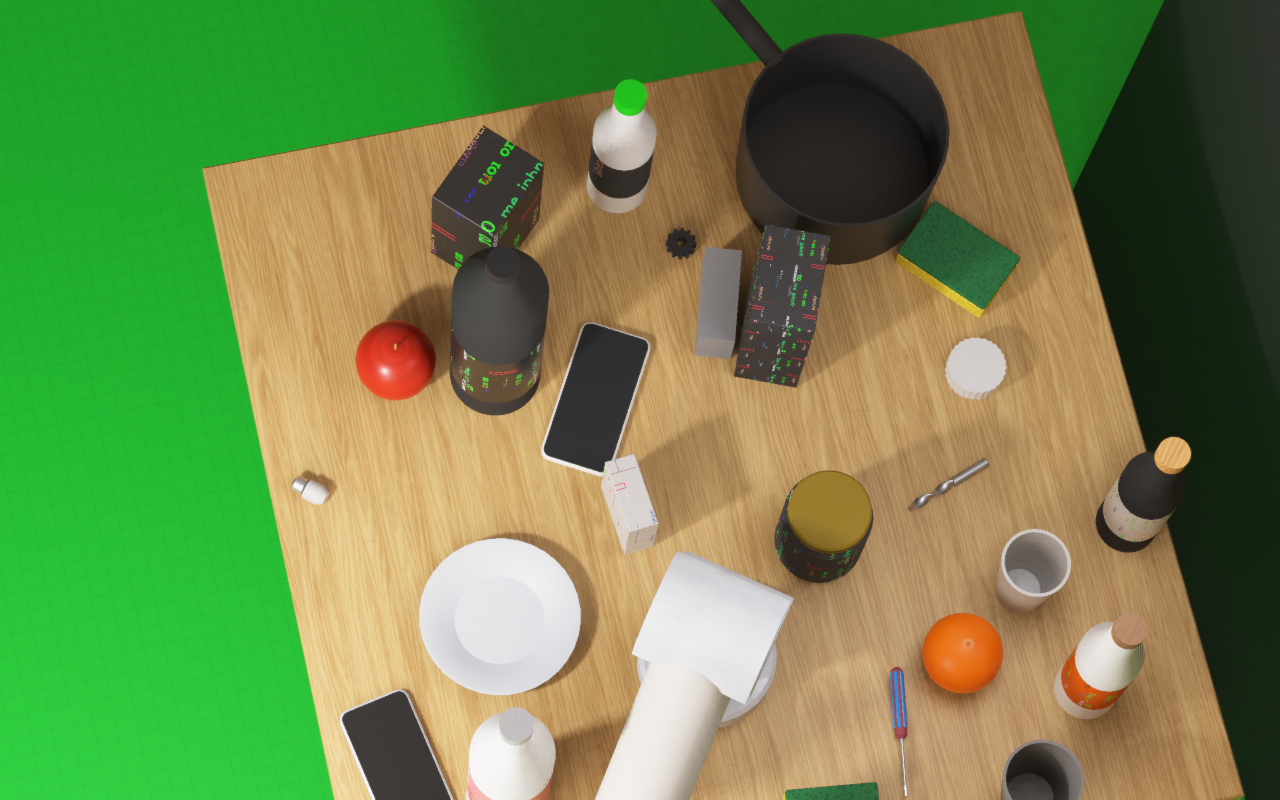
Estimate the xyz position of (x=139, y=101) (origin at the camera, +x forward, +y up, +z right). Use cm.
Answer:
(422.4, 34.9, -58.5)

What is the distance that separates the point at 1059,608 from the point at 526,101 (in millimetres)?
1107

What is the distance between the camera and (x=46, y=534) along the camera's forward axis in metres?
4.058

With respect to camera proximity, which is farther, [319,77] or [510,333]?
[319,77]

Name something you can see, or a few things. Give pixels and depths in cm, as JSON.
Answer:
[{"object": "bottle", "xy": [498, 330], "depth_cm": 325.4}, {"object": "pot", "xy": [838, 139], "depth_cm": 358.6}]

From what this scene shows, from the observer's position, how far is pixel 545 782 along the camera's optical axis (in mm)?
3197

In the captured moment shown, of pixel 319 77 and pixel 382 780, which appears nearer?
pixel 382 780

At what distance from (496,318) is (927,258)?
1.643ft

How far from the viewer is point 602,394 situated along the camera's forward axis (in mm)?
3485

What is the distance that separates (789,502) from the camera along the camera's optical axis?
3.358m

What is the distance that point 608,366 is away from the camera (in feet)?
11.465

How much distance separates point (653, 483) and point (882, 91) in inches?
18.28

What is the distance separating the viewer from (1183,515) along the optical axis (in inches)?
160.02

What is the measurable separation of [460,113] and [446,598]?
0.984 metres

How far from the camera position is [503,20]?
14.054 ft

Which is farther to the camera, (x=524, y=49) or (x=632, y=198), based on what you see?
(x=524, y=49)

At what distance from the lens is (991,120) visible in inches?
142.00

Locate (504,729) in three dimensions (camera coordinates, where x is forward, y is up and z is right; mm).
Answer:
(3080, -281, -116)
